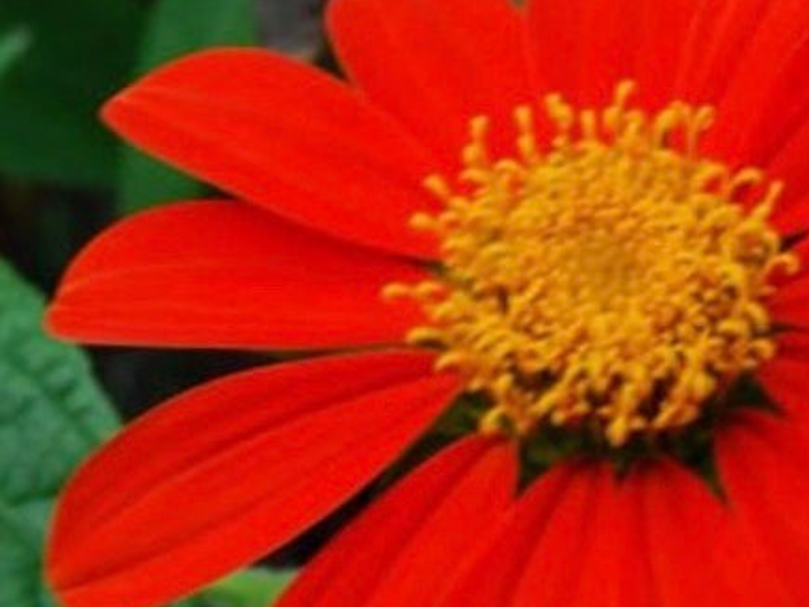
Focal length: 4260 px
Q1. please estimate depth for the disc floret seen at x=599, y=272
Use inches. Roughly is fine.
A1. ~11 in.

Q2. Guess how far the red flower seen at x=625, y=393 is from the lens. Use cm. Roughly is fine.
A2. ~27 cm.

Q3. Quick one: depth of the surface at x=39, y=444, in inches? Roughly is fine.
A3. ~11 in.

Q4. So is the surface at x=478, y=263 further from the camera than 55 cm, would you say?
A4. No.

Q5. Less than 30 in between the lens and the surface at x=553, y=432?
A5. Yes.

